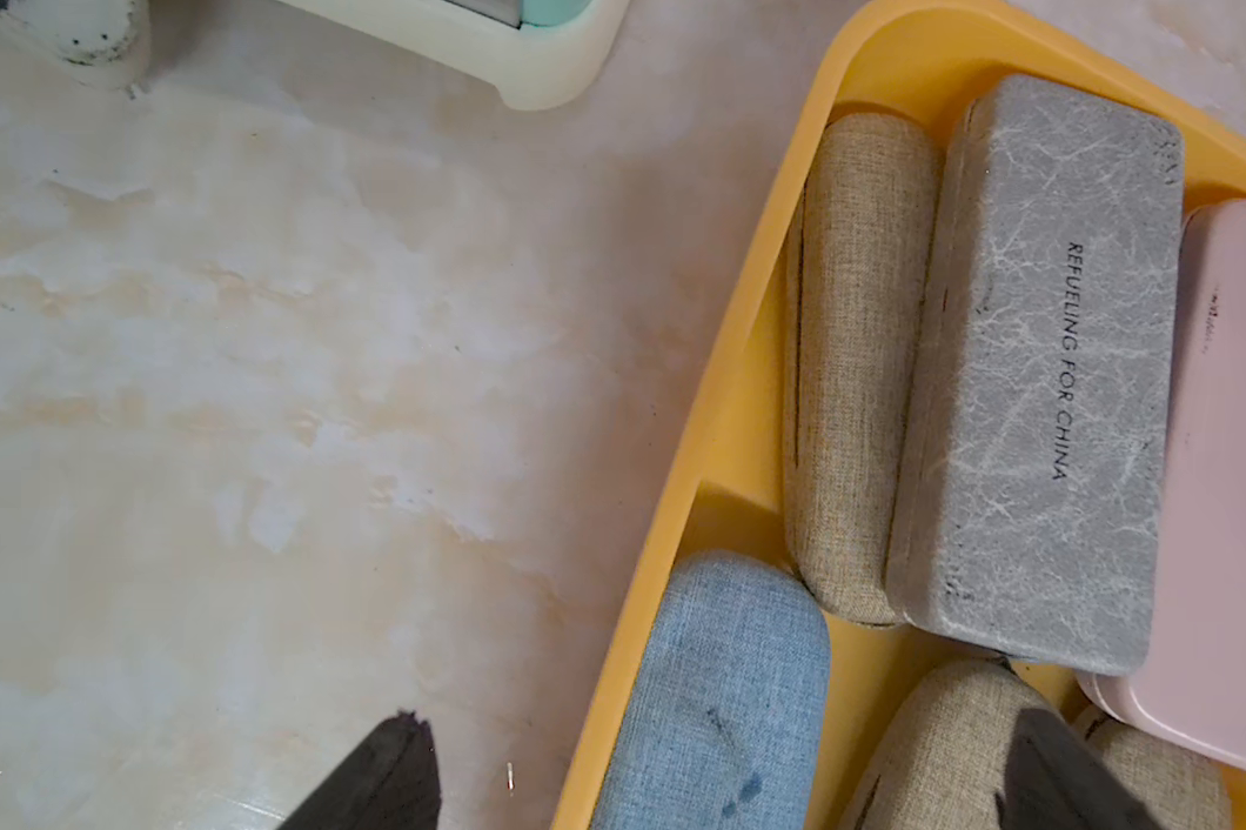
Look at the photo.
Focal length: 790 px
Determine the length of the marbled grey case. (Unit: cm) Return JSON.
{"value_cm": 15.7}
For my lab report, what is the width of the marbled grey case, in cm? Return JSON.
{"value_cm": 7.1}
How much distance lies between the yellow tray at column 922, row 51 and the marbled grey case at column 1046, row 335, point to point, in cm? Return JSON.
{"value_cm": 9.2}
